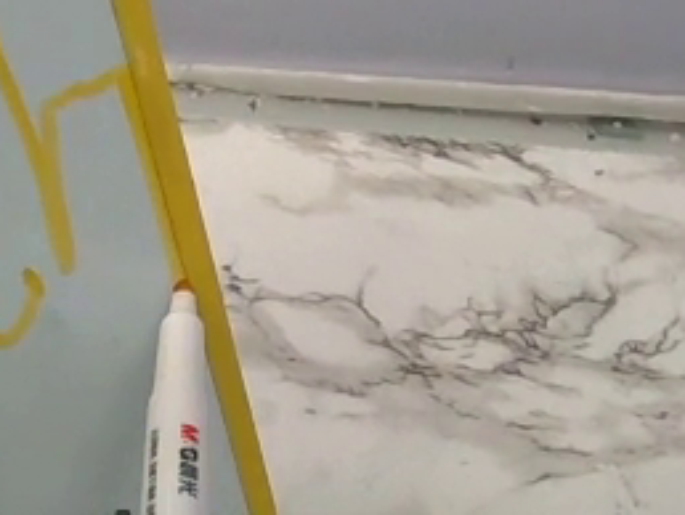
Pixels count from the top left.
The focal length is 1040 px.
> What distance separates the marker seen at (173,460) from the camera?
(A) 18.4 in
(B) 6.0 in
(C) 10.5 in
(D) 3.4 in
B
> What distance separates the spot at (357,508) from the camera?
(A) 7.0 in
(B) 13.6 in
B
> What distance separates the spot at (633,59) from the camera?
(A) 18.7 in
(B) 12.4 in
A
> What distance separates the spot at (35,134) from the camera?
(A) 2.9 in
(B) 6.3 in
B
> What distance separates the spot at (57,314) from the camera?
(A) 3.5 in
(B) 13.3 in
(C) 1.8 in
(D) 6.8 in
D
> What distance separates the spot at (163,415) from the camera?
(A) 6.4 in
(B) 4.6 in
A
